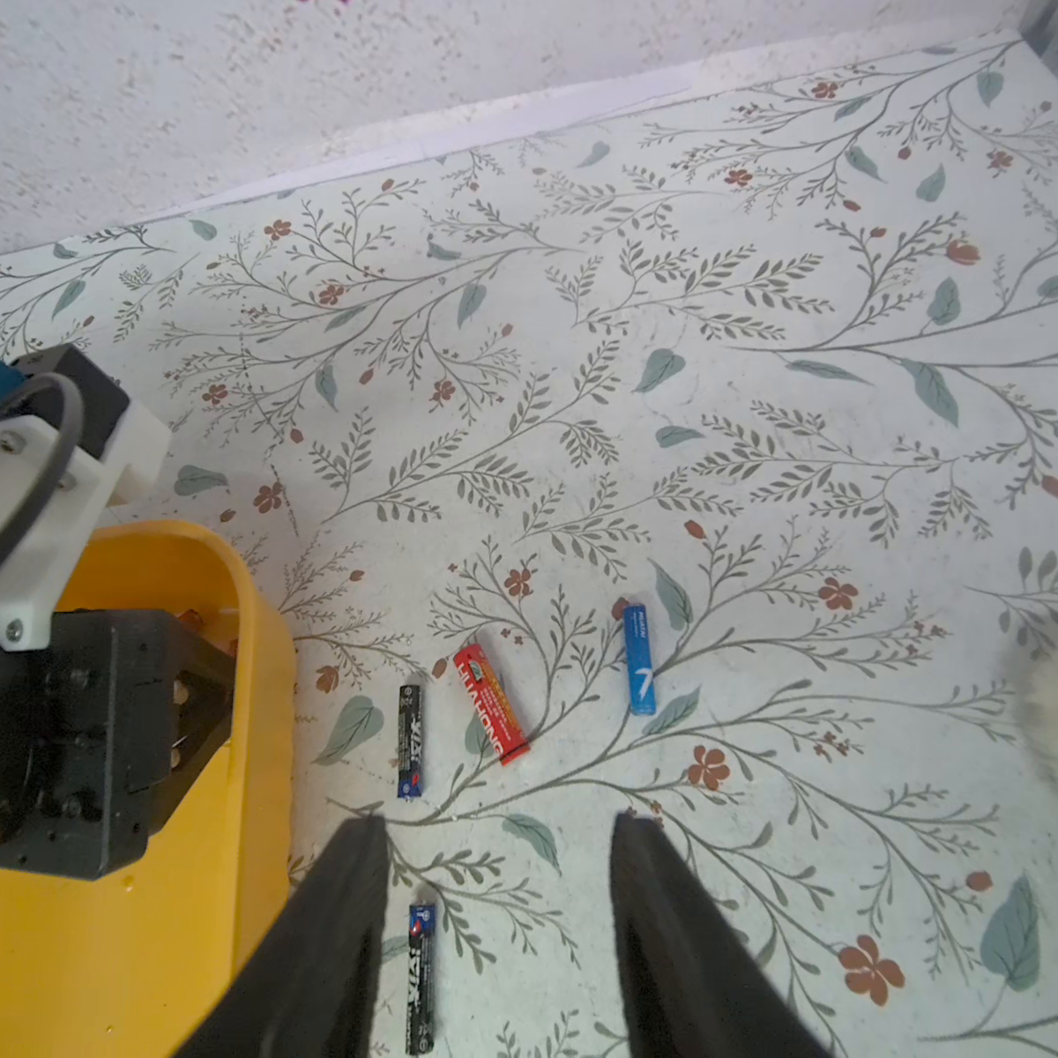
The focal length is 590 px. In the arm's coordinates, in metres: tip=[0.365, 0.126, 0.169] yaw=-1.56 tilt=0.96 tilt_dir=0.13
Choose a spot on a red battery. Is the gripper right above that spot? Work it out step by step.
Red battery: pixel (492, 703)
Spot straight below the gripper: (564, 854)
Gap right in the image ≈ -0.026 m
Gap up in the image ≈ 0.051 m
Image right, in the arm's axes = (cos(yaw), sin(yaw)) = (cos(-1.56), sin(-1.56)) = (0.011, -1.000)
Image up, in the arm's axes = (-sin(yaw), cos(yaw)) = (1.000, 0.011)
Move = gap right × image right + gap up × image up = -0.026 × (0.011, -1.000) + 0.051 × (1.000, 0.011) = (0.051, 0.027) m
Target = tip + move = (0.365, 0.126) + (0.051, 0.027) = (0.416, 0.153) m
Length of the move = √(0.051² + 0.027²) = 0.058 m
Lined up (within 0.02 m)? 0.058 ≥ 0.02, so no
